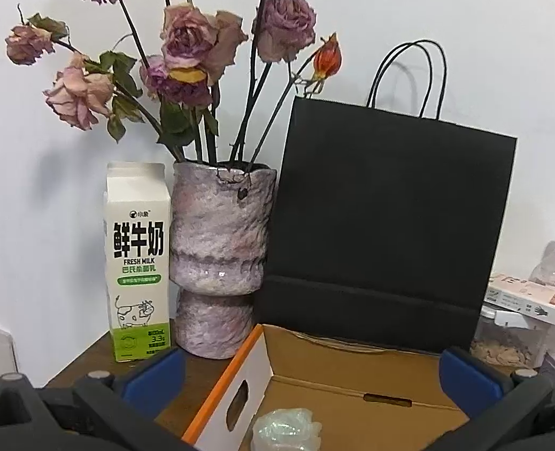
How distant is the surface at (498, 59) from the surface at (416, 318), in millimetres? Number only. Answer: 377
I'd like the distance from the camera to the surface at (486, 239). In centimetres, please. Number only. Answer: 39.7
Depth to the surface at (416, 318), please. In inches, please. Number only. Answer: 16.9
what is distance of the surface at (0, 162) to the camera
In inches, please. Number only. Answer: 25.1
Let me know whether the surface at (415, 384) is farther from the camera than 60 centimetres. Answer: No.
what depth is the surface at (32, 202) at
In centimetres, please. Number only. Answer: 63.6
